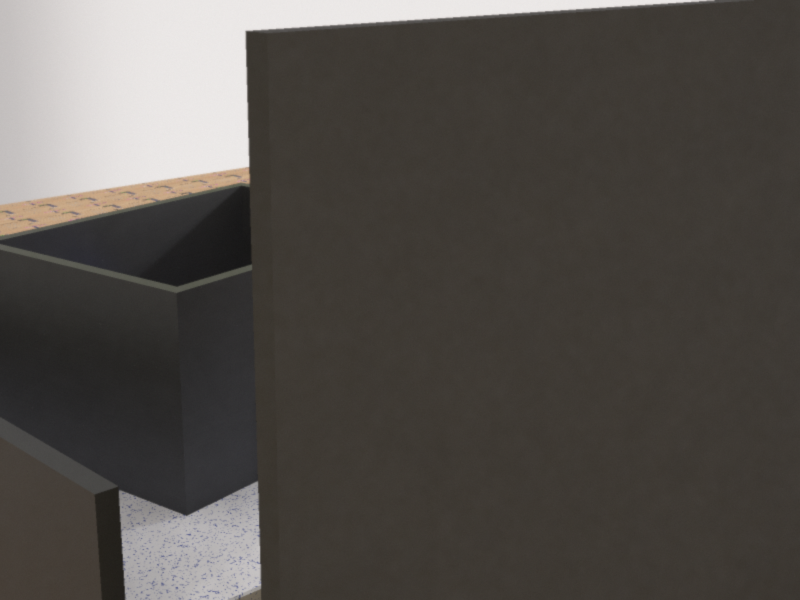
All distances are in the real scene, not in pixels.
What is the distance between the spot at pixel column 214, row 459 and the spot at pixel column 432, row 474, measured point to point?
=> 0.40 meters
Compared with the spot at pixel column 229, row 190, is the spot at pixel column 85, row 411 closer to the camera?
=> Yep
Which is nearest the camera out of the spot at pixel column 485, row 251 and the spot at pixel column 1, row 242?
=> The spot at pixel column 485, row 251
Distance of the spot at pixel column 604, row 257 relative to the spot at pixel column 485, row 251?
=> 0.14 meters
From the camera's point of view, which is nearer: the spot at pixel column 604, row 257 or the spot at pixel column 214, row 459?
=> The spot at pixel column 604, row 257
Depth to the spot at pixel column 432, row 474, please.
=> 0.87 meters
